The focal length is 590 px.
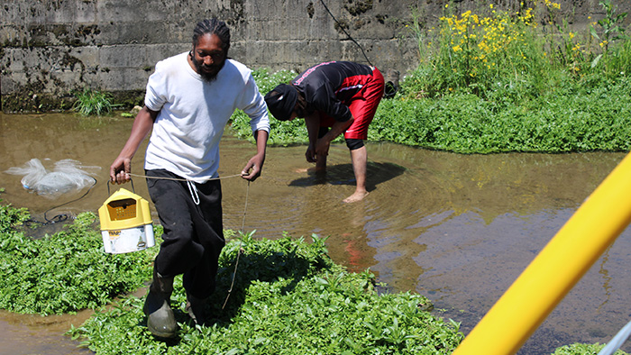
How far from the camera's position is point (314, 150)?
6914 millimetres

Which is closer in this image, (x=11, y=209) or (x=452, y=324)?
(x=452, y=324)

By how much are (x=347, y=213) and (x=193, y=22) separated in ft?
20.0

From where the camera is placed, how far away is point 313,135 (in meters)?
6.84

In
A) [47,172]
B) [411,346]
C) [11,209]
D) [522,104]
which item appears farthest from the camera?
[522,104]

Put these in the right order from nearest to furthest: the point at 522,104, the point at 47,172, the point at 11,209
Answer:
1. the point at 11,209
2. the point at 47,172
3. the point at 522,104

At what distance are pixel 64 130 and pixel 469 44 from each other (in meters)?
6.92

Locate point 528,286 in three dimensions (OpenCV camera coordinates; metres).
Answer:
(0.37, 0.19, 1.03)

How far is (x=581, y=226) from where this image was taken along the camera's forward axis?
971 mm

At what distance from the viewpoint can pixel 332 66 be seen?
21.0 feet

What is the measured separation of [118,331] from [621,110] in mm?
7638

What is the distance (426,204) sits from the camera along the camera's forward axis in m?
6.22

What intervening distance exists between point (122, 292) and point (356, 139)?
10.5 ft

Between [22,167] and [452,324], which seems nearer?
[452,324]

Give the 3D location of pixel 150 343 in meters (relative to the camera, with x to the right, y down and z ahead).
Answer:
(-0.98, 0.98, 3.48)

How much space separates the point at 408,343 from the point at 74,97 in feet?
29.7

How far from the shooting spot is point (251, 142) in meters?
8.77

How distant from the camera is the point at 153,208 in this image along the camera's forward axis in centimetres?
610

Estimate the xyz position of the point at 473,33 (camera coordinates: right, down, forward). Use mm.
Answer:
(2822, -2565, 10516)

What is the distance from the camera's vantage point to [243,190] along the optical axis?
673 cm

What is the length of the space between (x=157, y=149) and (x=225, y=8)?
7.56 m

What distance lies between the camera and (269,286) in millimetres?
4008

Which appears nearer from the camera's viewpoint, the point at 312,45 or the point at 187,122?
the point at 187,122
